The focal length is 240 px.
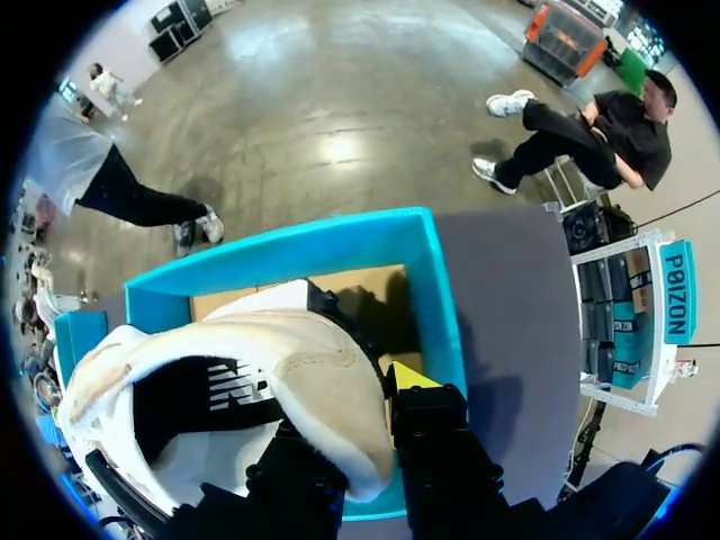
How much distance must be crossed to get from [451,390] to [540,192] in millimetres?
1632

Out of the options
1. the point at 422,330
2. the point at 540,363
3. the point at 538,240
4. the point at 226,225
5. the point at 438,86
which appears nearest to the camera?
the point at 422,330

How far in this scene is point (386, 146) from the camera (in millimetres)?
1207

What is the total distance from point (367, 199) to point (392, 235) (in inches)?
39.59

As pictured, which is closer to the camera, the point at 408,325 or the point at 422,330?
the point at 422,330

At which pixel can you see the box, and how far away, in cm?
(433,294), 19.9 cm

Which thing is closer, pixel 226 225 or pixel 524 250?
pixel 524 250

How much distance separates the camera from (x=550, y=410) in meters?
0.293

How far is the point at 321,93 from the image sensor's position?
50.20 inches

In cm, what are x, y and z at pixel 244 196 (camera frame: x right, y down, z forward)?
(-75.2, -46.1, 115.5)

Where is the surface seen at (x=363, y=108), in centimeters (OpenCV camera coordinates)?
(-7.7, -108.7, 125.3)

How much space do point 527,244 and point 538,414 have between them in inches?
11.91

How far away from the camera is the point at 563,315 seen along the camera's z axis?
318 mm

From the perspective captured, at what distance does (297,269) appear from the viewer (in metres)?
0.273

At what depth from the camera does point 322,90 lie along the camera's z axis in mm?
1281

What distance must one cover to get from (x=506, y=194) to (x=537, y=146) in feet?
1.394

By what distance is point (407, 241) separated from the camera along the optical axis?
0.788 ft

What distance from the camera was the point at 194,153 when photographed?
1.200 m
